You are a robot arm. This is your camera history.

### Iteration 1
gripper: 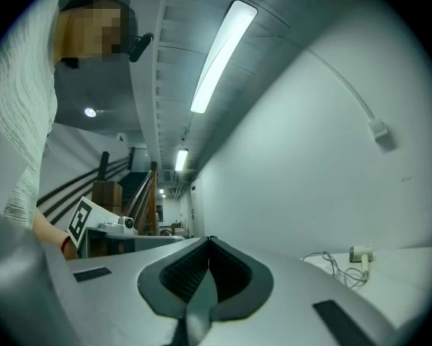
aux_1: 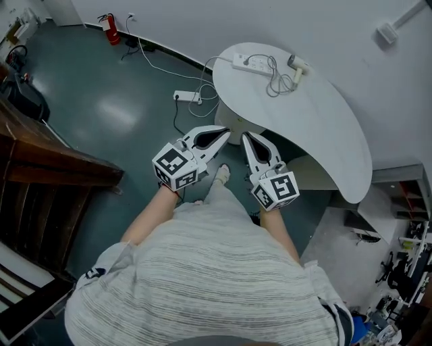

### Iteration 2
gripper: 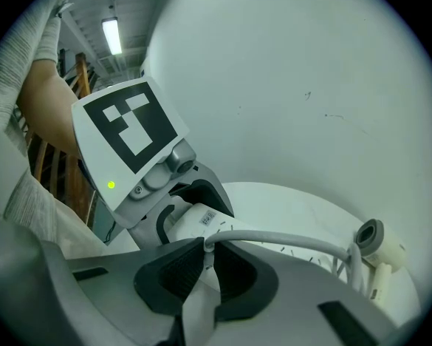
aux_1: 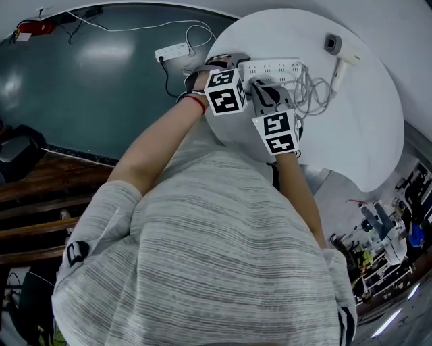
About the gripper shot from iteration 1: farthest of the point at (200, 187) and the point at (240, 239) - the point at (200, 187)
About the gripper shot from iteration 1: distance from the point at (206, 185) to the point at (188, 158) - 3.3 feet
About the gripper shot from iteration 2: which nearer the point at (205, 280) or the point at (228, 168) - the point at (205, 280)
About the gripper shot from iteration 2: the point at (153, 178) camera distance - 0.3 feet
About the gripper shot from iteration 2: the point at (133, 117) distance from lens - 0.2 feet
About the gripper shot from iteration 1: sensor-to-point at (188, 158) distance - 9.3 feet
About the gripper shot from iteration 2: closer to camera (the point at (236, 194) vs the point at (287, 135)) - the point at (236, 194)
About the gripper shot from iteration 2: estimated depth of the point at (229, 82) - 1.2 feet
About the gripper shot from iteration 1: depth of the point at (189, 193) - 11.1 feet
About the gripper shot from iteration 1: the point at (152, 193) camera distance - 6.8 feet
